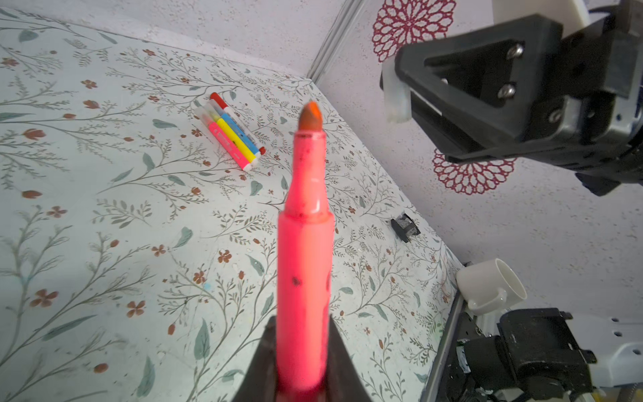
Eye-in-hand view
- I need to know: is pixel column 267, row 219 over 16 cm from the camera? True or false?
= True
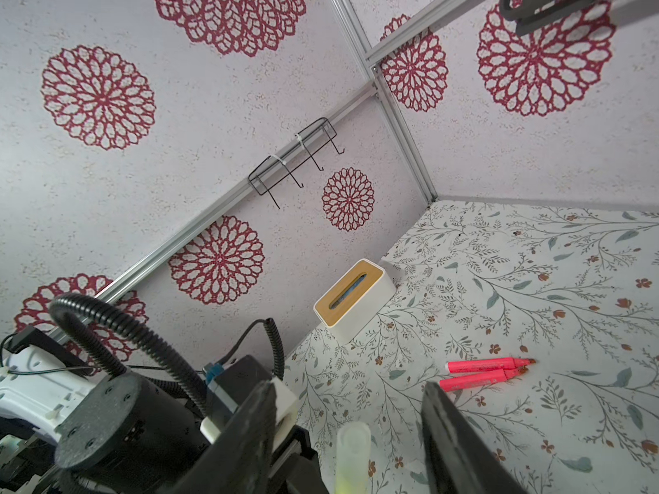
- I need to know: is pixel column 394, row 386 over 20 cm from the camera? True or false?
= True
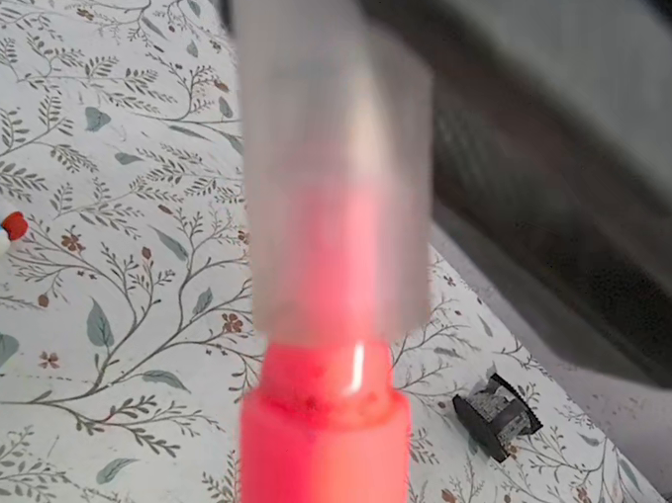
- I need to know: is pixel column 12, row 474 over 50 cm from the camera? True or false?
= False
